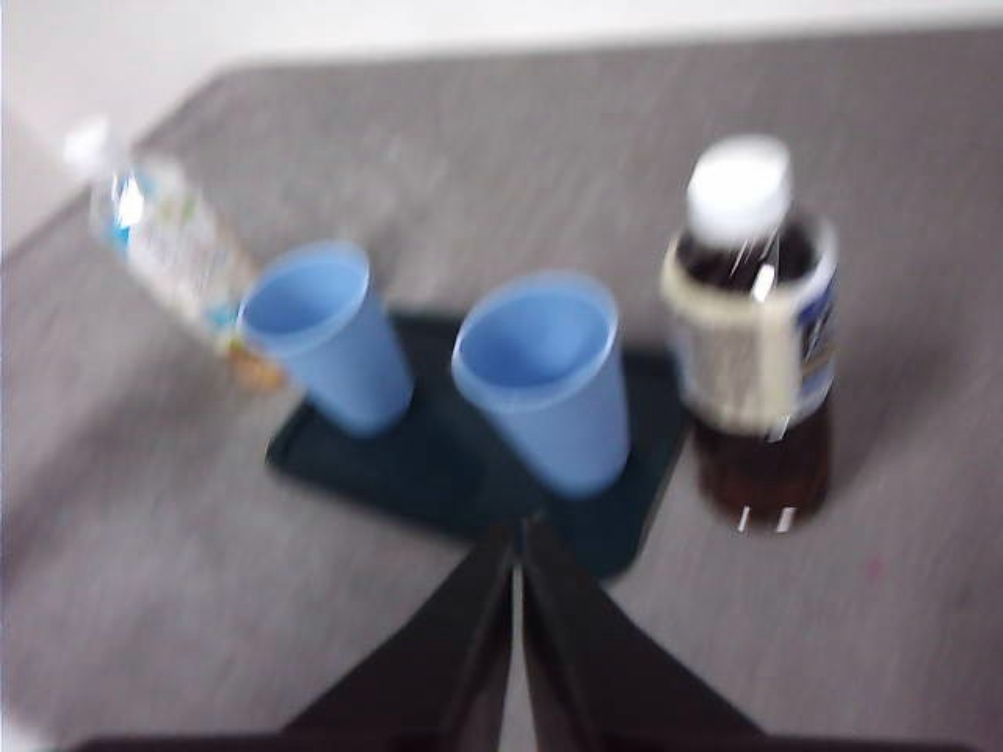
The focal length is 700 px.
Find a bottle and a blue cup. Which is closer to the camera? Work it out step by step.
Bottle: pixel (749, 265), depth ≈ 24.4 cm
Blue cup: pixel (311, 314), depth ≈ 45.5 cm
Depths: 24.4 < 45.5
Closer to the camera: bottle
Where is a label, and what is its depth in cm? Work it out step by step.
Position in the image: (754, 351)
Edge pixels: (671, 345), (831, 325)
Size in the image = √((831 − 671)² + (345 − 325)²) = 161 px
Physical size ≈ 5.8 cm
Depth = focal length × physical size / size in the image = 700 × 5.8 / 161 = 25.2 cm
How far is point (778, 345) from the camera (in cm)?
25.4
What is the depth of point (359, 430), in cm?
47.9
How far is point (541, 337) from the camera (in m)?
0.390
